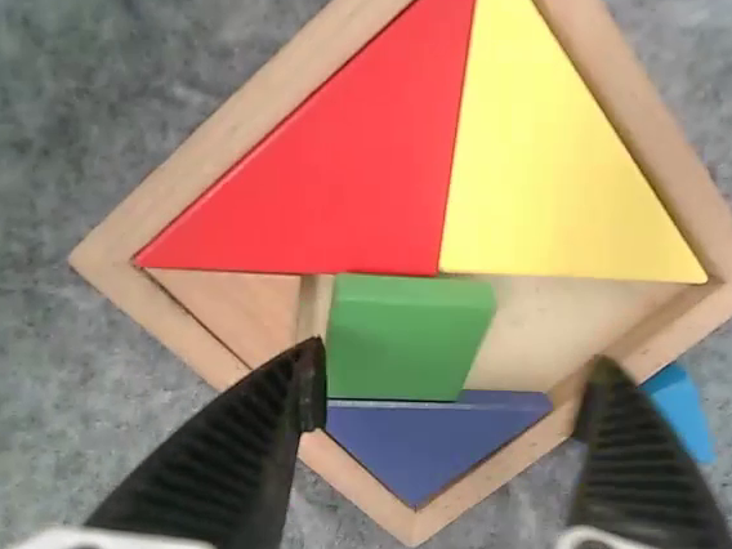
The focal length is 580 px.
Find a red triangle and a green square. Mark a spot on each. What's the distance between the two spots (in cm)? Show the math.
Red triangle: at (339, 192), depth ≈ 13.1 cm
Green square: at (406, 337), depth ≈ 13.5 cm
Difference across the image ≈ 3.6 cm
Depth difference = 13.5 - 13.1 = 0.4 cm
Total distance = √(difference across the image² + depth difference²) = √(3.6² + 0.4²) = 3.6 cm
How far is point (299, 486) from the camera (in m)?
0.17
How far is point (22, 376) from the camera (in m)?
0.15
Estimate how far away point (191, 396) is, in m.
0.15
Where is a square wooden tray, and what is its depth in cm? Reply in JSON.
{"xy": [222, 321], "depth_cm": 14.1}
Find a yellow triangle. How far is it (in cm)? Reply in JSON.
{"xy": [552, 199], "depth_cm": 13.7}
